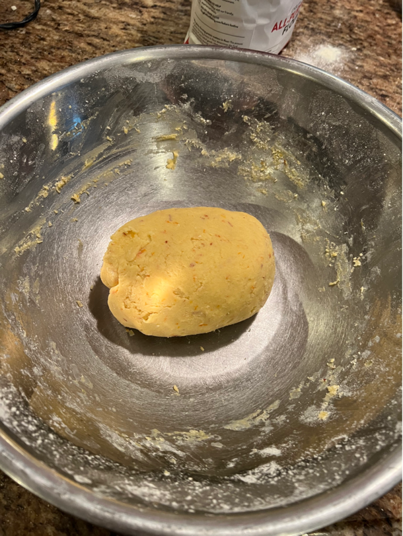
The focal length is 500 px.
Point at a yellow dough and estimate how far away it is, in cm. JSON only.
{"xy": [187, 271], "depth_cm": 42.8}
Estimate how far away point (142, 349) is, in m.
0.469
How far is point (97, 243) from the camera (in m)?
0.499
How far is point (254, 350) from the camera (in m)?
0.474
